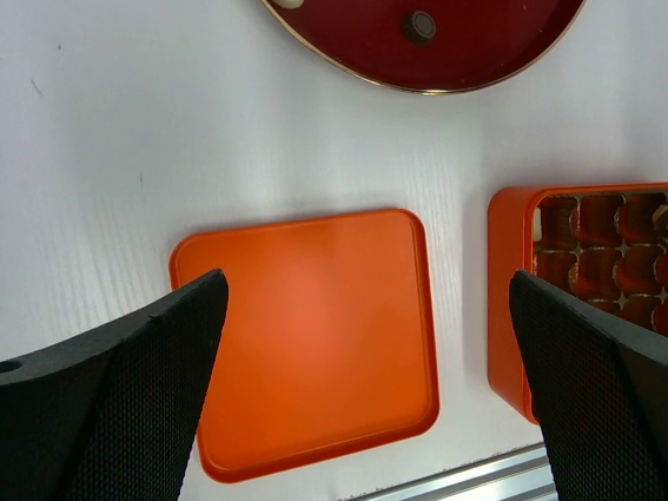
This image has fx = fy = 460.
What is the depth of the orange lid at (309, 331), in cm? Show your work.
Real span ≈ 18.7 cm
Endpoints: (292, 222), (330, 457)
Apparent span = √((330 - 292)² + (457 - 222)²) = 238 px
Depth = focal length · real span / apparent span = 460 · 18.7 / 238 = 36.1 cm
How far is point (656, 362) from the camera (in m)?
0.077
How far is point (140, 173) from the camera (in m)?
0.305
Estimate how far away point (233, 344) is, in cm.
33.3
